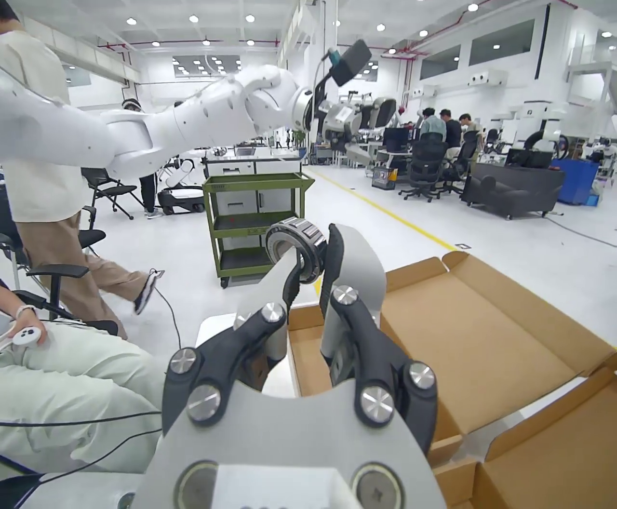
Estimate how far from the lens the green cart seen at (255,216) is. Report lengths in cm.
176 centimetres
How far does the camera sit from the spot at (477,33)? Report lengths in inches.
187 inches
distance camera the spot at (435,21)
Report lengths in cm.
493 centimetres
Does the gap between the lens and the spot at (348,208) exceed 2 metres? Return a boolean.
true
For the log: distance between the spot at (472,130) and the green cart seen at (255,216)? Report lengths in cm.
338 centimetres
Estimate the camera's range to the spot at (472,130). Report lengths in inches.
123 inches
